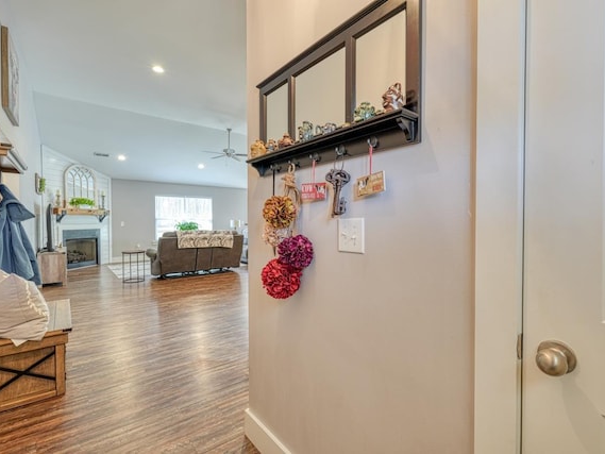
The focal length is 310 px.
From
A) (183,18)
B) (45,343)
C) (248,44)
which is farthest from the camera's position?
(183,18)

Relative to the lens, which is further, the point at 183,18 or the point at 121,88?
the point at 121,88

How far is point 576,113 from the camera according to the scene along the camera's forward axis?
57 centimetres

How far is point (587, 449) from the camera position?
576mm

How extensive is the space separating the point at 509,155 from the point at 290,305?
102 cm

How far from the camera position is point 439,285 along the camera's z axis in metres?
0.80

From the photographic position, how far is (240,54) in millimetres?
3579

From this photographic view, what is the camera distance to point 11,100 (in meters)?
3.20

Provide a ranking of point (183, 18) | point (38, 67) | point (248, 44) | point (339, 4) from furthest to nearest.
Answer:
point (38, 67), point (183, 18), point (248, 44), point (339, 4)

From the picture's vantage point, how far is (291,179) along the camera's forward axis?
1.32 meters

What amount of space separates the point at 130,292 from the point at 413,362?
17.4ft

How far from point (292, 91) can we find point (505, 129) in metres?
0.94

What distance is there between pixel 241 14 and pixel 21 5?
2.10 meters

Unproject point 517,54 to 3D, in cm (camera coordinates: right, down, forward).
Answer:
(46, -37, 64)

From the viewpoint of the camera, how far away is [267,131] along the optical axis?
156cm

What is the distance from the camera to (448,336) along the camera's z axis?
0.79 m

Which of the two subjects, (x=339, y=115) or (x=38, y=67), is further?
(x=38, y=67)

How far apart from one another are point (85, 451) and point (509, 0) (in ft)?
8.17

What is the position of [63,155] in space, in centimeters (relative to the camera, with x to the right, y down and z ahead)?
(-579, -173, 782)

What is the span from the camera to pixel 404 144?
888 millimetres

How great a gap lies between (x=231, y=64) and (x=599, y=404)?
4.24 metres

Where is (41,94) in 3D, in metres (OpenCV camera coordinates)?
(-4.35, -2.23, 5.41)

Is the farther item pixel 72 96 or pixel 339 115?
pixel 72 96
